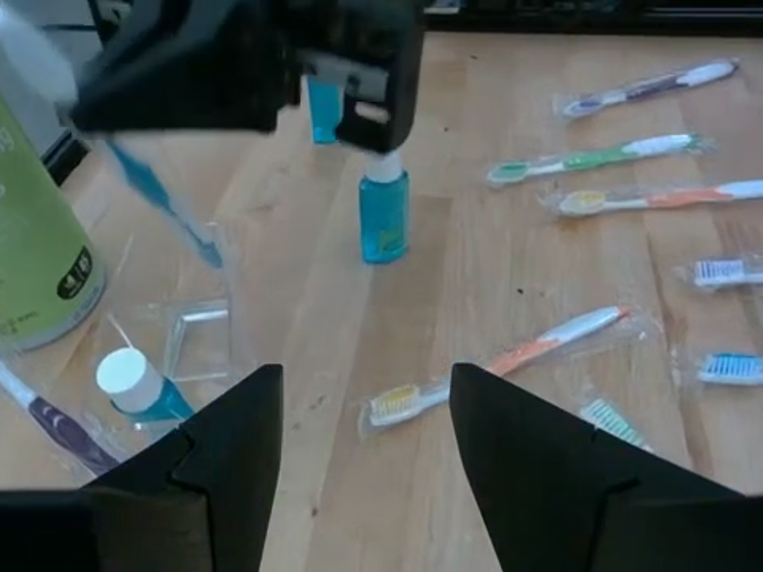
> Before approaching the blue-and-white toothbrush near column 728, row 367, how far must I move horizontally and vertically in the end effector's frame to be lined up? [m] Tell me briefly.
You'd move 0.220 m to the right and 0.082 m down.
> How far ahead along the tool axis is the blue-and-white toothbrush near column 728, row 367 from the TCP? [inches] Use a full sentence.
To be level with the blue-and-white toothbrush near column 728, row 367, the gripper must still advance 6.2 in.
